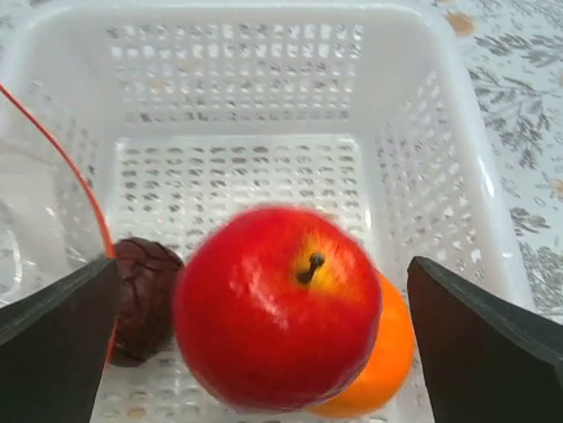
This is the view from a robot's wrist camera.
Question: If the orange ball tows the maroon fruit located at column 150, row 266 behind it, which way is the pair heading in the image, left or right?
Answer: Right.

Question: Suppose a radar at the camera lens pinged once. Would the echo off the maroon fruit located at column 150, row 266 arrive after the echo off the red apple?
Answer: Yes.

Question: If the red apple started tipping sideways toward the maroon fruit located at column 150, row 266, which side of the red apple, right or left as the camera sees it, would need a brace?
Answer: Left.

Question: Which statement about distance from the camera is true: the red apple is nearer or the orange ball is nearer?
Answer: The red apple is nearer.

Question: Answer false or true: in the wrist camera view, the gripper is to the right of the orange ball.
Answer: False.

